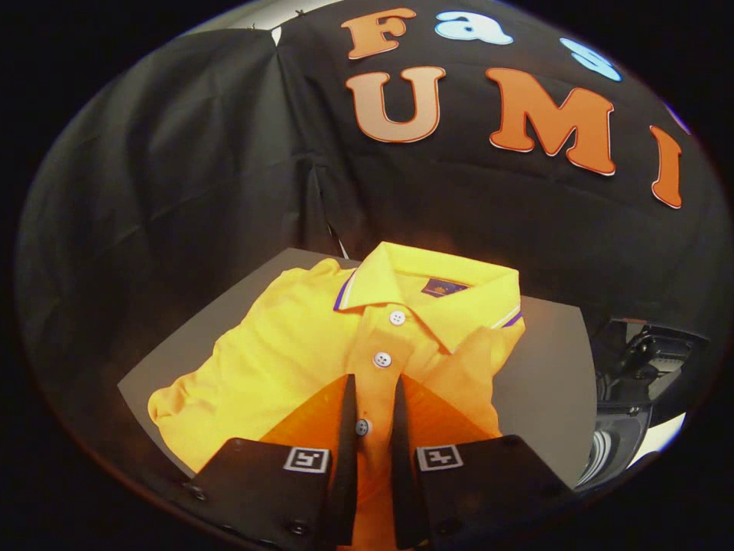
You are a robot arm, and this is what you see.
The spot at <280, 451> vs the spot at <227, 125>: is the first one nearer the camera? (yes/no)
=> Yes
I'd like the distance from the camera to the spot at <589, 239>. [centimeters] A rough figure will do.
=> 53
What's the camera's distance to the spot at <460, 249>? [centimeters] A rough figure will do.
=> 85
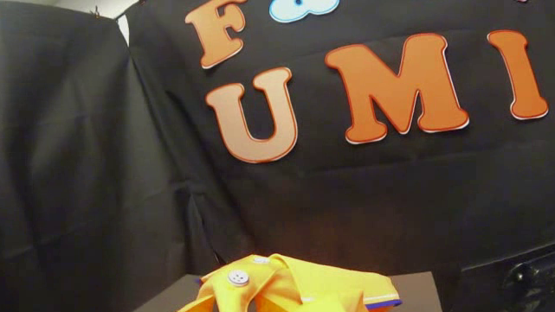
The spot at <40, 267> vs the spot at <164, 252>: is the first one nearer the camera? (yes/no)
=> Yes
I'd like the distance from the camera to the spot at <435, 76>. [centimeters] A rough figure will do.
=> 72
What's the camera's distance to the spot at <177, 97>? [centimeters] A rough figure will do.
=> 116
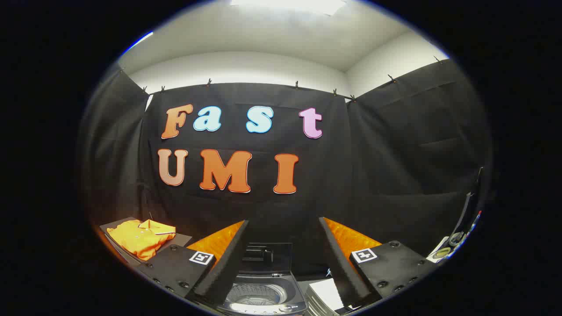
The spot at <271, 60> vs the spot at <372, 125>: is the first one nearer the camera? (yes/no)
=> No
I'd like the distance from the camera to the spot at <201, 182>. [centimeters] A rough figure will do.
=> 93
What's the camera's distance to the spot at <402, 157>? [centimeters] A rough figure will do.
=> 74
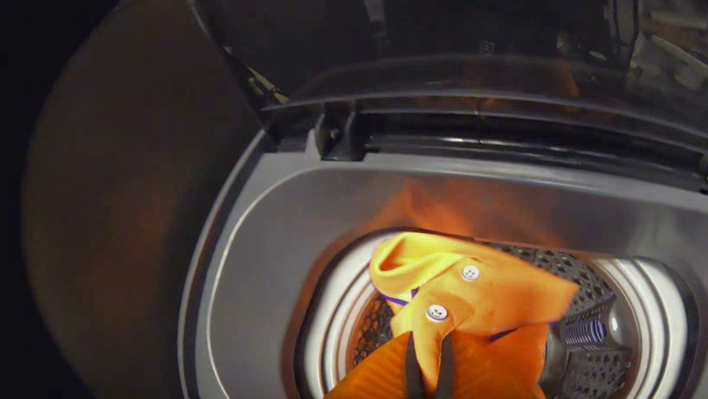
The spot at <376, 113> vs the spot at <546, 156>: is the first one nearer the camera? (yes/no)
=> No
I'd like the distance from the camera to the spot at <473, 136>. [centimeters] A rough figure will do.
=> 13
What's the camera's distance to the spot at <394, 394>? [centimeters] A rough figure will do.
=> 8
